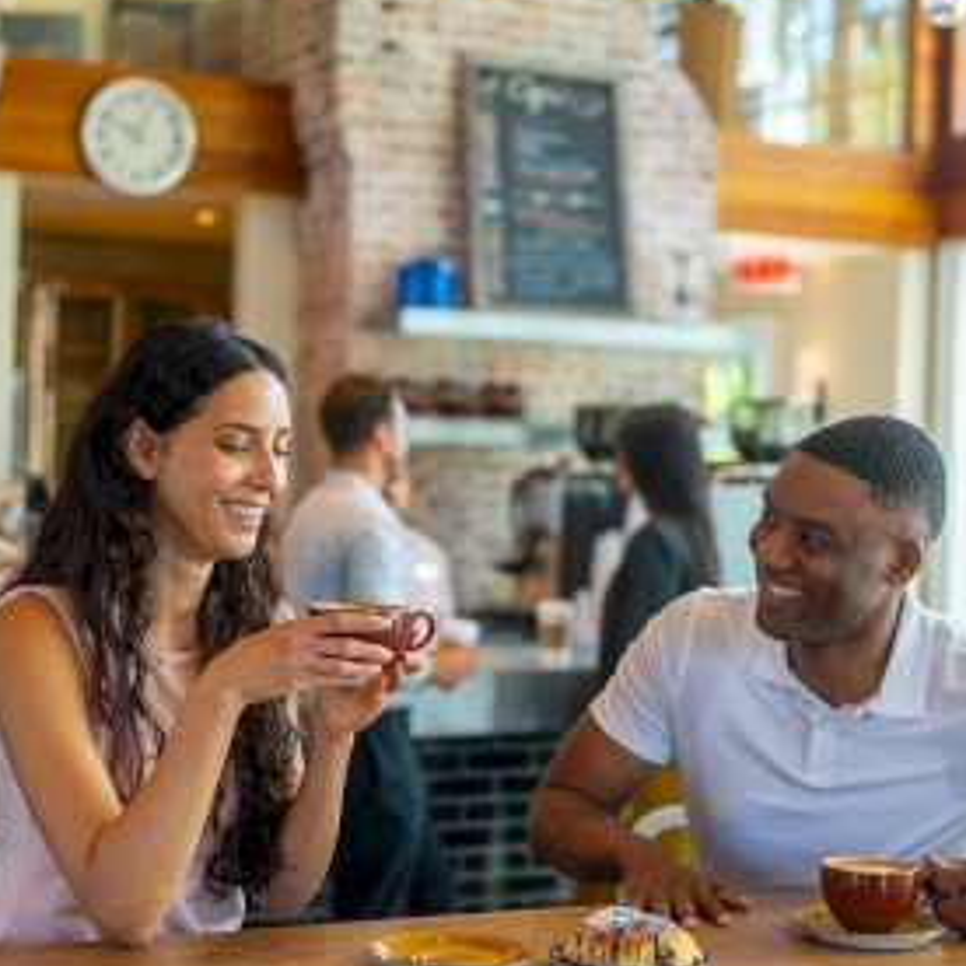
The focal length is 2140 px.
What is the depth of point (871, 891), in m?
2.396
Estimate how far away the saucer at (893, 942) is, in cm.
244.6
